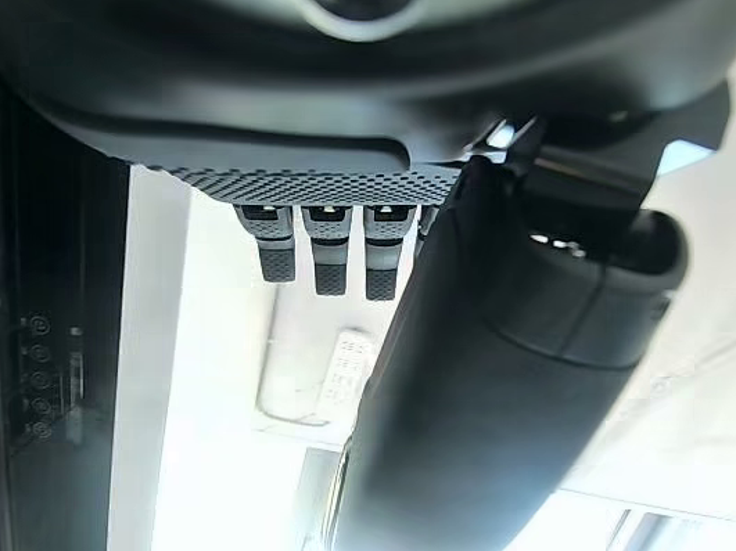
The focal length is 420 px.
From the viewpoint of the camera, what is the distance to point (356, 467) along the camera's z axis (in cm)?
7.2

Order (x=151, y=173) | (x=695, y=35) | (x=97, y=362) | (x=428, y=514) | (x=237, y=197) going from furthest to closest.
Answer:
(x=97, y=362) > (x=151, y=173) > (x=237, y=197) > (x=428, y=514) > (x=695, y=35)

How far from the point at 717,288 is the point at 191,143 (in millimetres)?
931

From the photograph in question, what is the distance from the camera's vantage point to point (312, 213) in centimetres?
15.1

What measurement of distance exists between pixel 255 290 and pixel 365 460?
0.507 meters

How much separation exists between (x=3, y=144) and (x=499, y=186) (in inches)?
12.23

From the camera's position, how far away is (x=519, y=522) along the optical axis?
0.215 ft

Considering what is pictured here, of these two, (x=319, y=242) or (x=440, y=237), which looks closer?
(x=440, y=237)

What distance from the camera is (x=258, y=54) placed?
0.161 feet

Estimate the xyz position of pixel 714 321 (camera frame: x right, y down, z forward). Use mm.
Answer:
(618, 83, 762)

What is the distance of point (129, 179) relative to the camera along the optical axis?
22.9 centimetres

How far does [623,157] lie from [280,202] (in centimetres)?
8.9

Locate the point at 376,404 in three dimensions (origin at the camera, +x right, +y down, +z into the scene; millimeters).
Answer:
(1, 21, 67)

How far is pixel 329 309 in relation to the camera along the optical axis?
0.774 m

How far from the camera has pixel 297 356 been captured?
0.803 m

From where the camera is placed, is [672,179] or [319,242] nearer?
[319,242]

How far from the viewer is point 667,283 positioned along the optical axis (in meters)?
0.050

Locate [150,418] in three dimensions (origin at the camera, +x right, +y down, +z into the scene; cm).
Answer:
(-14.5, 9.6, 27.7)

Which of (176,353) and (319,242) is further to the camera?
(176,353)

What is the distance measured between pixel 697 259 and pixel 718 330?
0.480ft

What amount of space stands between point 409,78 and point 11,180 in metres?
0.303

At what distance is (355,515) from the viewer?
2.86 inches

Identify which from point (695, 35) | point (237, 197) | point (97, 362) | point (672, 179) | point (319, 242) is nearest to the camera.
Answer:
point (695, 35)
